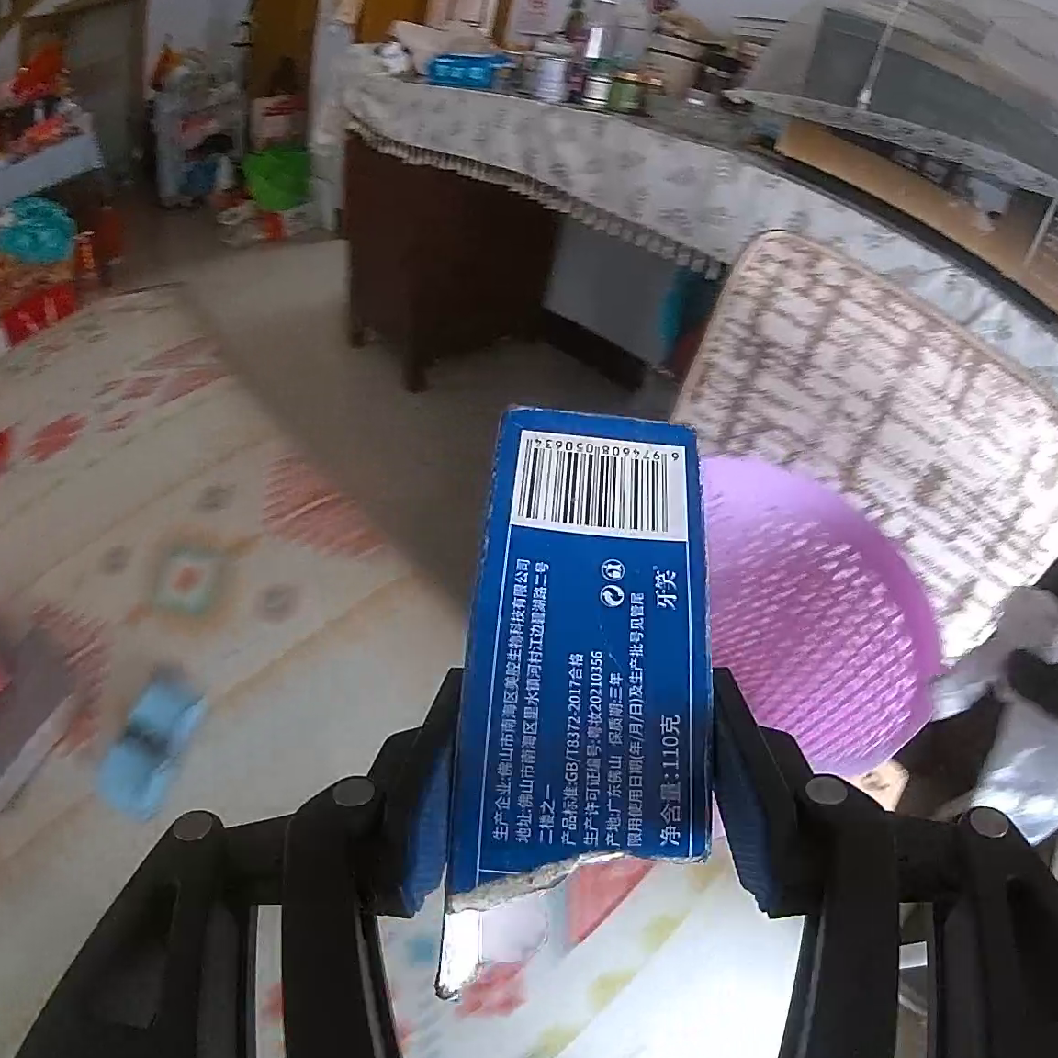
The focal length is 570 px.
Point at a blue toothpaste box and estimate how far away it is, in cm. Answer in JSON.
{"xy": [590, 624], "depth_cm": 10.5}
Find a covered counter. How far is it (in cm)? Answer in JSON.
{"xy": [595, 174], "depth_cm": 82.4}
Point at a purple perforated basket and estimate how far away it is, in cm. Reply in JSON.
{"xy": [816, 624], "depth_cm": 39.9}
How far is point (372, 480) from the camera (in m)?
1.318
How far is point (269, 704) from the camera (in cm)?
21.0
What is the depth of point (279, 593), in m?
0.247
